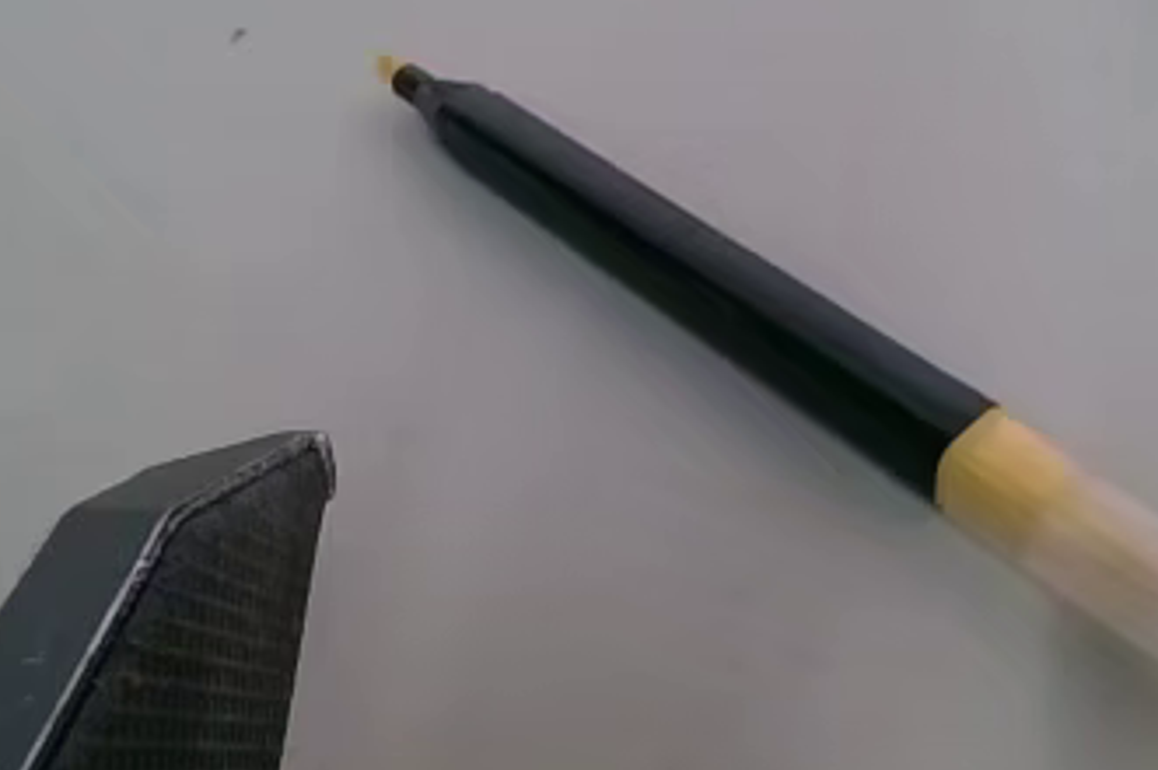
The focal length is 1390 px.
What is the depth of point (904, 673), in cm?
13.1
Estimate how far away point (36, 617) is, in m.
0.069
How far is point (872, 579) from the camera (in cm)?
13.8
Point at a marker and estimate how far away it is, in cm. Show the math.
Location: (1009, 488)
Edge pixels: (782, 393), (840, 310)
Size in pixels = sqrt((840 - 782)^2 + (393 - 310)^2) = 101 px
Physical size: about 1.1 cm
Distance from the camera = focal length * physical size / size in pixels = 1390 * 1.1 / 101 = 15.1 cm
